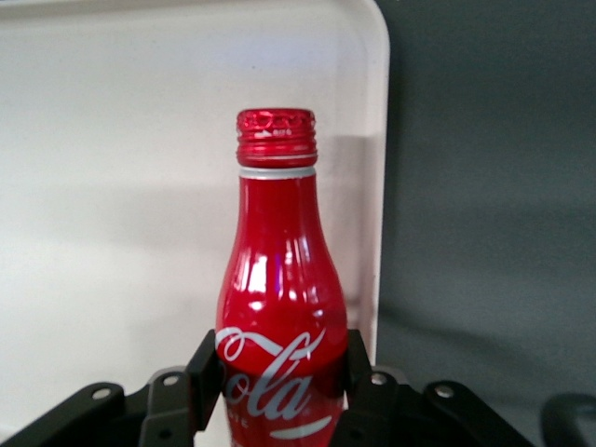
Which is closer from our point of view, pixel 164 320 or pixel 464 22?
pixel 464 22

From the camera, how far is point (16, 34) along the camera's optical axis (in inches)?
7.96

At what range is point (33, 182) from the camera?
213 mm

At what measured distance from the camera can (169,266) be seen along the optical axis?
0.203 meters

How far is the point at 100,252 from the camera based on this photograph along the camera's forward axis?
21.0 cm

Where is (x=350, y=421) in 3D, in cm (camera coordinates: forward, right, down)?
(8.0, 1.1, 4.4)

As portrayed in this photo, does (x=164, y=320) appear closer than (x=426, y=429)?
No

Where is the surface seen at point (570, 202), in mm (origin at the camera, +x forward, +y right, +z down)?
(161, 121, -10)

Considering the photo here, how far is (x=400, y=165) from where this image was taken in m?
0.173

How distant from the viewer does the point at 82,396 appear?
9.9 cm

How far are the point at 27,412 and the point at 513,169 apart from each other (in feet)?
1.062

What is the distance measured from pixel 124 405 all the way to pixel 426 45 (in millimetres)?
184

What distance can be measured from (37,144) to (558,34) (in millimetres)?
274

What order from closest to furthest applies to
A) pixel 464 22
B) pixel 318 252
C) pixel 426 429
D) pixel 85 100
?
pixel 426 429, pixel 318 252, pixel 464 22, pixel 85 100

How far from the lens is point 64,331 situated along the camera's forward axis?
0.728ft

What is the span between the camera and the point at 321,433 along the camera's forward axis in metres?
0.123

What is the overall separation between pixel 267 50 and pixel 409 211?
10.6 centimetres
